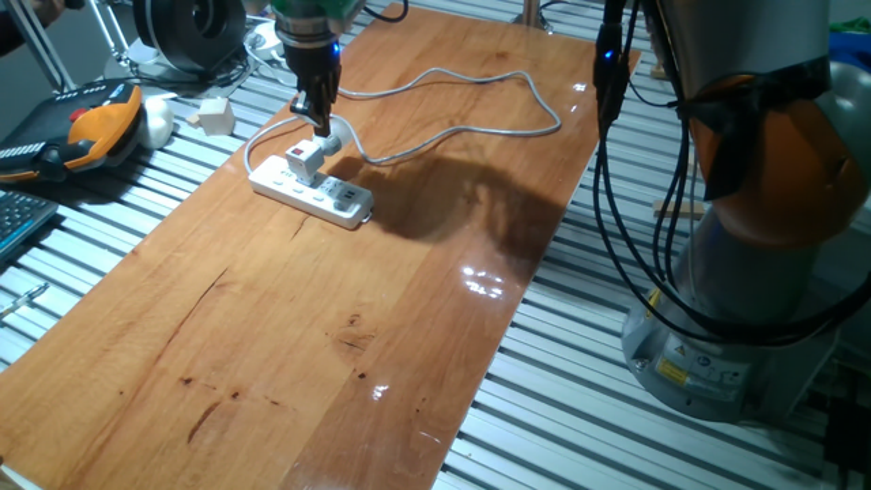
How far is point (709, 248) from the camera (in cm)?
68.1
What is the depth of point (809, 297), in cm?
65.8
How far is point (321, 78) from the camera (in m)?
0.89
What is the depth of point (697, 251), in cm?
68.9
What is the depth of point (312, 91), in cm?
87.7
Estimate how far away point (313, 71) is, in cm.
85.0
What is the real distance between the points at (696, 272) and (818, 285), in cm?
12.2
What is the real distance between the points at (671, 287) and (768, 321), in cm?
10.3
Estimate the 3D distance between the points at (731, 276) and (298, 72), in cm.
59.9
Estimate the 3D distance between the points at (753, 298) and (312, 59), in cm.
61.0
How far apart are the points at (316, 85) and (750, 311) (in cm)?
62.2
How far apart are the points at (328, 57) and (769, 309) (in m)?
0.62
